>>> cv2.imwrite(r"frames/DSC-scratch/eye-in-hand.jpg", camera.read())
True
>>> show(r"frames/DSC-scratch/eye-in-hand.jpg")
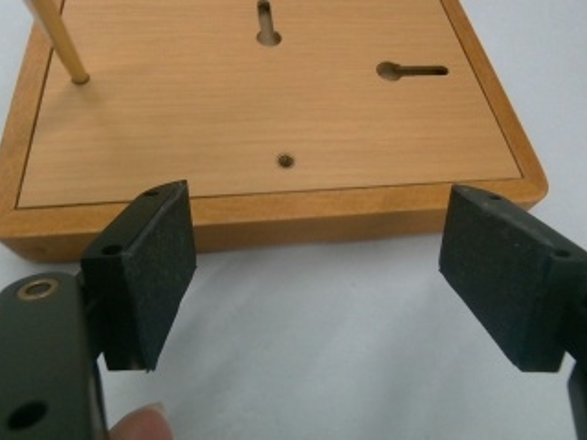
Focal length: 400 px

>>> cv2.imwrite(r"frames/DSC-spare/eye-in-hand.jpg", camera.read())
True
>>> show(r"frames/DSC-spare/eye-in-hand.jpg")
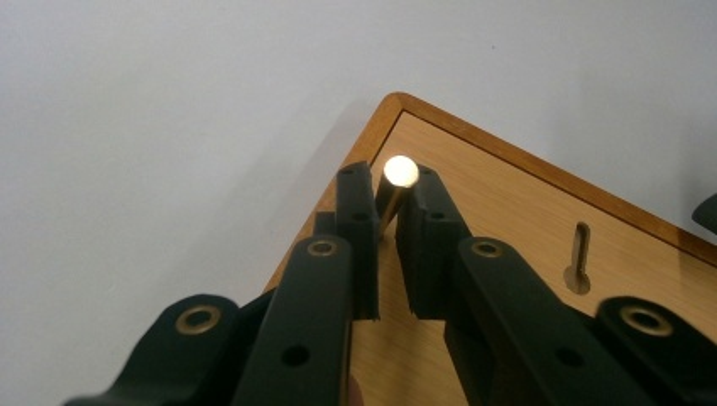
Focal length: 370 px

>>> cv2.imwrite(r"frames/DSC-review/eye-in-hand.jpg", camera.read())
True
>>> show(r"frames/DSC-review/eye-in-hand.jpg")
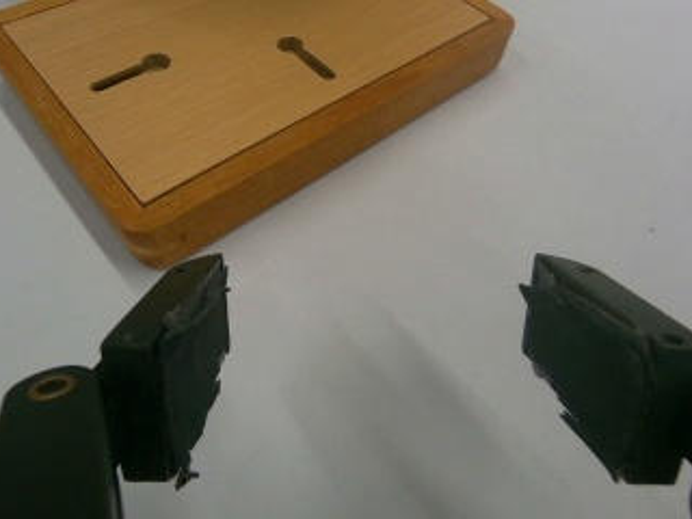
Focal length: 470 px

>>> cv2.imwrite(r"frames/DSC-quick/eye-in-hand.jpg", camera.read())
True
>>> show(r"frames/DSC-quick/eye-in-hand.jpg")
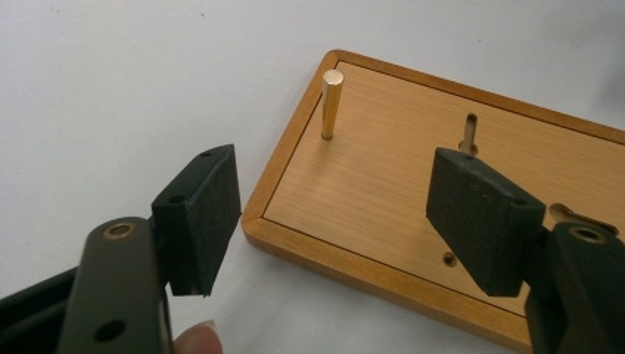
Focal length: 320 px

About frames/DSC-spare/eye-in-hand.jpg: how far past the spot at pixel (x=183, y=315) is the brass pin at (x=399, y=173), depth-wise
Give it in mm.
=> 35 mm
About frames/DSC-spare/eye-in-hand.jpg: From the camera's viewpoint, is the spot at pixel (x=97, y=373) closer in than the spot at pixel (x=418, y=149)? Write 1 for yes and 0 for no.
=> 1
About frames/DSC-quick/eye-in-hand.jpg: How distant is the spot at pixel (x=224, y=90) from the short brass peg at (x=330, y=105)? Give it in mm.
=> 83 mm
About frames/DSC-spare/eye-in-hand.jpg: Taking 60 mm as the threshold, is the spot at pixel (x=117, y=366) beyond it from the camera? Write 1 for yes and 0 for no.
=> 1
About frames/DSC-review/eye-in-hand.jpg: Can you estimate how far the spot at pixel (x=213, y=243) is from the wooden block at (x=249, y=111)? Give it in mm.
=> 44 mm
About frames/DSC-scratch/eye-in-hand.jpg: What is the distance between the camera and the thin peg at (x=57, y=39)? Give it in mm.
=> 118 mm
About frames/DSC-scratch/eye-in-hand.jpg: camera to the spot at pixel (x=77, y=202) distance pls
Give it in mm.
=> 114 mm
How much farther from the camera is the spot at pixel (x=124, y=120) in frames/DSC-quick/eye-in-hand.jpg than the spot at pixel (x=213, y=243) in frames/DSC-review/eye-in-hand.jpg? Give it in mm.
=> 31 mm
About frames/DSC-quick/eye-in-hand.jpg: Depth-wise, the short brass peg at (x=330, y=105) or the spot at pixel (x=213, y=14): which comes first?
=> The short brass peg at (x=330, y=105)
